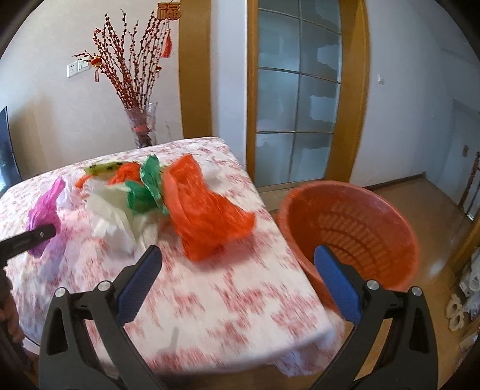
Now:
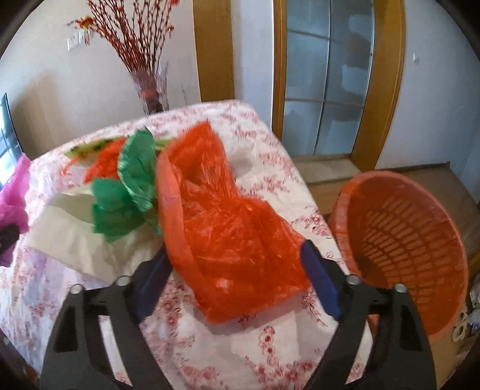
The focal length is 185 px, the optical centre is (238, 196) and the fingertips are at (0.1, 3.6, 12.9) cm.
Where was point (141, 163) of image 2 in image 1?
[151, 176]
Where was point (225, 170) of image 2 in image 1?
[201, 182]
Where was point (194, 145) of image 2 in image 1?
[183, 167]
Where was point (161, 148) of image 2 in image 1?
[160, 170]
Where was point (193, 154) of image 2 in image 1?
[182, 173]
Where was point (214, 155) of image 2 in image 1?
[195, 174]
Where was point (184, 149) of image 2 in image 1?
[177, 169]
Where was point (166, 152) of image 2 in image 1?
[167, 169]
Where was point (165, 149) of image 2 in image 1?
[165, 169]
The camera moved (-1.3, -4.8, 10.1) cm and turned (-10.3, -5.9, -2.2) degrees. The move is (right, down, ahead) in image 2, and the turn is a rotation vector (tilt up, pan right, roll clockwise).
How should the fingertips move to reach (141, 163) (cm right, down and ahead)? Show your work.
Same point in image 1: (151, 176)
Lens distortion: noticeable, but triangulation still works here
With the camera's turn undone = (151, 176) rotated by (10.3, 5.9, 2.2) degrees = (172, 140)
Parallax in x = 172 - 141 = 31 px
Pixels from centre = 172 - 238 = -66 px
Depth = (focal length * move right - pixels from centre * move ahead) / parallax = (185 * (-1.3) - (-66) * 10.1) / 31 = (-240.5 - (-666.6)) / 31 = 426.1 / 31 = 13.7 cm
Right of the camera: about -8.1 cm
Down from the camera: about -2.7 cm
From the fingertips = (right, down, depth) - fingertips = (-8.1, -2.7, 13.7) - (0.1, 3.6, 12.9) = (-8.2, -6.3, 0.8) cm
Between the fingers? no
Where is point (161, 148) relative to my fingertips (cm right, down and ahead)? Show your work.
Same point in image 1: (160, 170)
Lens distortion: too large to triangulate
Depth by eye: about 25.1 cm
Right of the camera: about -11.5 cm
Down from the camera: about -7.0 cm
From the fingertips = (right, down, depth) - fingertips = (-11.5, -7.0, 25.1) - (0.1, 3.6, 12.9) = (-11.6, -10.6, 12.2) cm
Between the fingers? no
